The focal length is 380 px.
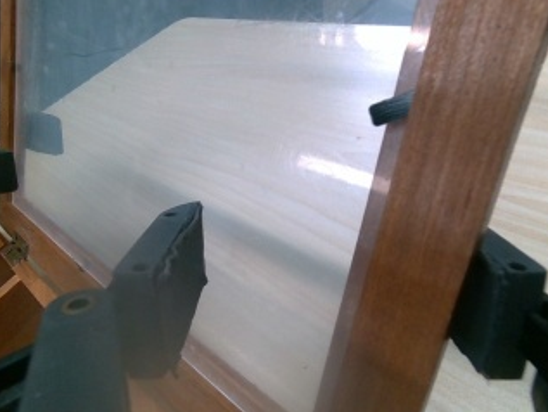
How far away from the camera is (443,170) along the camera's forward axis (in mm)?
70

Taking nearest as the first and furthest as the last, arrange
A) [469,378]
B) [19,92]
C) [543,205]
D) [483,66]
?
[483,66], [469,378], [543,205], [19,92]

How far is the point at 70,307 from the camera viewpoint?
6.6 cm

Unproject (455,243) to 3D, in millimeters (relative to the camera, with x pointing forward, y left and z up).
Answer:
(70, -34, -7)

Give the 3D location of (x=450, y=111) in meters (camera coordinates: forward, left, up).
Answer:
(0.068, -0.032, 0.017)

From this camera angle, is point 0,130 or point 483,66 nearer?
point 483,66

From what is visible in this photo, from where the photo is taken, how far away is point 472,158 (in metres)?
0.068

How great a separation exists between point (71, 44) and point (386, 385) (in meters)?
0.223

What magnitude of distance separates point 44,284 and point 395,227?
0.173 metres

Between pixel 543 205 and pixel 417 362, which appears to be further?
pixel 543 205

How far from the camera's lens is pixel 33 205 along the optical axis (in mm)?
224

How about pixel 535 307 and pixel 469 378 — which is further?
pixel 469 378

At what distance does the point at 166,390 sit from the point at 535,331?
0.102 m

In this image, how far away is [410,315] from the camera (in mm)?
74

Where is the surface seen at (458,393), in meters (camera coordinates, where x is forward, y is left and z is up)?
(0.149, -0.074, -0.075)

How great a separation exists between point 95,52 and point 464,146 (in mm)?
193

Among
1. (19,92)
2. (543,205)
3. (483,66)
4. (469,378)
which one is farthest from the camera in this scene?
(19,92)

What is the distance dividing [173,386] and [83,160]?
0.136 m

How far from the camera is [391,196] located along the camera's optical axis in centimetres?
7.3

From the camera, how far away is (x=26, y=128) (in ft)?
0.740

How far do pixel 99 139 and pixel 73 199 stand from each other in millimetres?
37

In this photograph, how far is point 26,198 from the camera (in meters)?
0.228

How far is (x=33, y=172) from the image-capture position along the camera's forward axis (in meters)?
0.225
